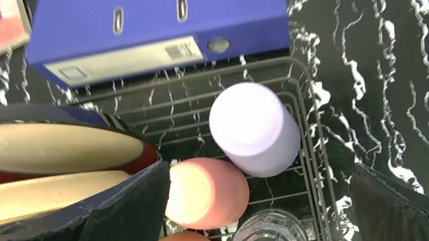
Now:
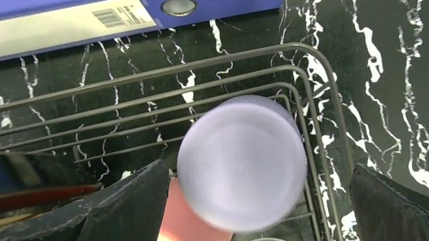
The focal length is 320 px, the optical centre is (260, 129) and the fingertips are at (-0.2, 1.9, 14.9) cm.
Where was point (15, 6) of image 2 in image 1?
[120, 43]
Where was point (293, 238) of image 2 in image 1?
[295, 215]
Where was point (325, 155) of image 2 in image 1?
[321, 152]
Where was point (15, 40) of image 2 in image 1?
[114, 67]
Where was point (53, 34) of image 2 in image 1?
[137, 63]
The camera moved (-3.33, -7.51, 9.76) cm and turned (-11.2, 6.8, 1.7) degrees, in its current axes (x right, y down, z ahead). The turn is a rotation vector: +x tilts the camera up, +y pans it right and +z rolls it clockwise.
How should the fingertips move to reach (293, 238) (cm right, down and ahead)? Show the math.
Same point in image 1: (295, 215)
Lens distortion: small
Corrected for the turn = (295, 215) rotated by (11.2, -6.8, -1.7) degrees = (258, 150)
Shift in y = 150 - 238 = -88 px
Pixels from centre = 150 - 129 = 21 px
Depth = (focal length × move down - pixels from centre × move ahead) / shift = (320 × (-7.51) - 21 × 9.76) / (-88) = (-2403.2 - 204.96) / (-88) = -2608.16 / (-88) = 29.6 cm
Right of the camera = (x - centre x) × depth / focal length = (293 - 260) × 29.6 / 320 = 3.1 cm
Down from the camera = (y - centre y) × depth / focal length = (238 - 129) × 29.6 / 320 = 10.1 cm
From the fingertips = (right, down, depth) - fingertips = (3.1, 10.1, 29.6) - (-0.2, 1.9, 14.9) = (3.3, 8.2, 14.7) cm
Would closing now pinch that exact spot? no
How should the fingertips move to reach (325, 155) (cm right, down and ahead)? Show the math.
Same point in image 1: (321, 152)
Lens distortion: small
Corrected for the turn = (321, 152) rotated by (11.2, -6.8, -1.7) degrees = (282, 88)
Shift in y = 88 - 155 = -67 px
Pixels from centre = 88 - 129 = -41 px
Depth = (focal length × move down - pixels from centre × move ahead) / shift = (320 × (-7.51) - (-41) × 9.76) / (-67) = (-2403.2 - (-400.16)) / (-67) = -2003.04 / (-67) = 29.9 cm
Right of the camera = (x - centre x) × depth / focal length = (325 - 260) × 29.9 / 320 = 6.1 cm
Down from the camera = (y - centre y) × depth / focal length = (155 - 129) × 29.9 / 320 = 2.4 cm
From the fingertips = (right, down, depth) - fingertips = (6.1, 2.4, 29.9) - (-0.2, 1.9, 14.9) = (6.3, 0.5, 15.0) cm
Would closing now pinch that exact spot? no
